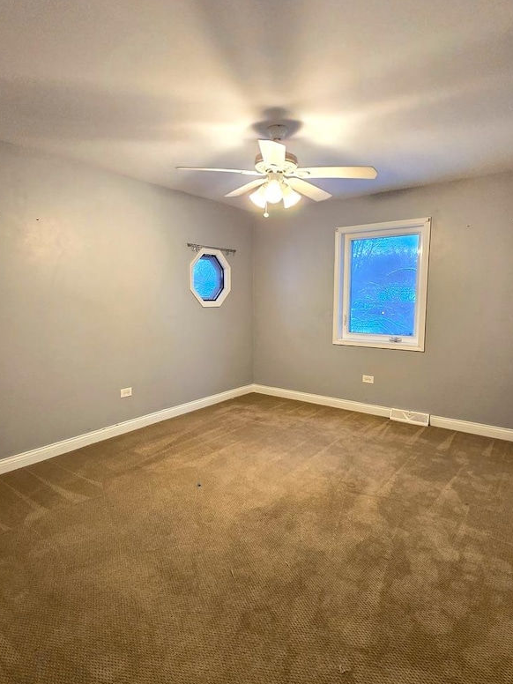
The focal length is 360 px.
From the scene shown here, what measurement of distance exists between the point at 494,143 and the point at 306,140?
1391 millimetres

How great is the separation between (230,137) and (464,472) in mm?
3039

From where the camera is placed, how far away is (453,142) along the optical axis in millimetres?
2595

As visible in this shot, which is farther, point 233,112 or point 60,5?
point 233,112

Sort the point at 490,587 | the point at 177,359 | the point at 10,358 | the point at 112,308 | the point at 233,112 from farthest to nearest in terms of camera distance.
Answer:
the point at 177,359 > the point at 112,308 > the point at 10,358 > the point at 233,112 > the point at 490,587

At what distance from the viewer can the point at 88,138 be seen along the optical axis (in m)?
2.56

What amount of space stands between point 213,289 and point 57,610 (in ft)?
11.2

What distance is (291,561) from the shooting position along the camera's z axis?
1.86 metres

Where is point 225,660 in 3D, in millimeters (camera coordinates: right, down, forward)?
(-115, 1160, 1351)

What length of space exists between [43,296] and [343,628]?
116 inches

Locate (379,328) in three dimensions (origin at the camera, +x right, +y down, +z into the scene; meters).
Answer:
(1.40, -0.16, 4.13)

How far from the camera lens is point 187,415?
13.4 ft

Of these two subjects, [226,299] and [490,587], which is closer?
[490,587]

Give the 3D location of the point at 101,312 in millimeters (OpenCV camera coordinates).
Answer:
(-1419, -274, 3298)

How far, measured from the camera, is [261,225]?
4774 millimetres

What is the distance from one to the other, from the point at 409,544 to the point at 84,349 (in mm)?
2846

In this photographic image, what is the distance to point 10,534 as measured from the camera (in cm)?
205

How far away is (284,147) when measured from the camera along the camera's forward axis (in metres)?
2.07

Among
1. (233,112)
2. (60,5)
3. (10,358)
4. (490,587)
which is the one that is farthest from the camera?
(10,358)

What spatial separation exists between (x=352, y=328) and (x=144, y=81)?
10.6 ft

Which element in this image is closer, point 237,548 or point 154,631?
point 154,631

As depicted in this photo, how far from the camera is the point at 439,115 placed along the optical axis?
7.25 ft

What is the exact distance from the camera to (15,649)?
1.38m
